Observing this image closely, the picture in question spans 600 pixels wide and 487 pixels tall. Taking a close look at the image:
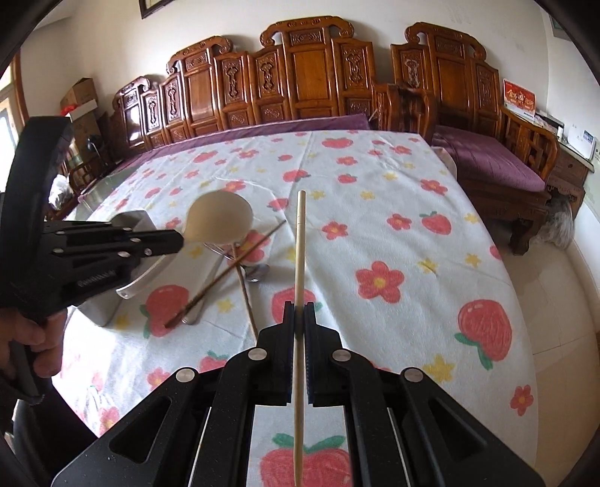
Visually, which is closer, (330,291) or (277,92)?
(330,291)

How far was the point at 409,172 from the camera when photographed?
0.398m

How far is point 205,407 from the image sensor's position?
0.204 feet

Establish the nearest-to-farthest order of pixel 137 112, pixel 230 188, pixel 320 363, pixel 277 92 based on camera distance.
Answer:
1. pixel 320 363
2. pixel 230 188
3. pixel 277 92
4. pixel 137 112

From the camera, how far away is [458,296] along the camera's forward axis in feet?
0.693

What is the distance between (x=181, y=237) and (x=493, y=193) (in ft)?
3.120

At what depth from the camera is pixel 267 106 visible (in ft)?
3.685

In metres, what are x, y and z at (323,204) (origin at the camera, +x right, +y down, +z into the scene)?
(0.039, -0.074, 0.352)

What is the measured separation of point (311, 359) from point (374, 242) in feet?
0.753

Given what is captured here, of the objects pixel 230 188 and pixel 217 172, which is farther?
pixel 217 172

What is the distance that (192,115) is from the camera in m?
1.209

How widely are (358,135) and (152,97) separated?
1597mm

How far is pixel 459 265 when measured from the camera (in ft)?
0.779

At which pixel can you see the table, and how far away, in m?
[394,187], 0.365 m

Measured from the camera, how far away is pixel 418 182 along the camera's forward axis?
37.1 cm

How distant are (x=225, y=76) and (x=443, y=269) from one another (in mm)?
1479

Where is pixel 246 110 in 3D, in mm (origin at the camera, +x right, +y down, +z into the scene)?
(-311, -842, 1157)

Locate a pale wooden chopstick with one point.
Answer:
(299, 255)

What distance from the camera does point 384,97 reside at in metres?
0.677
